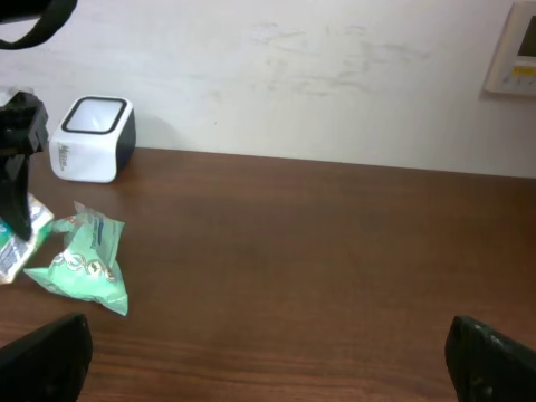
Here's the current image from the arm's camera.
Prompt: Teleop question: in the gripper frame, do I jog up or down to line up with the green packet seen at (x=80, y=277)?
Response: down

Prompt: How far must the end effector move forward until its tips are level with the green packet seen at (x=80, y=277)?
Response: 170 millimeters

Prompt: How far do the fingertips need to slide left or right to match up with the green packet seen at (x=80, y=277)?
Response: 154 millimeters to the left

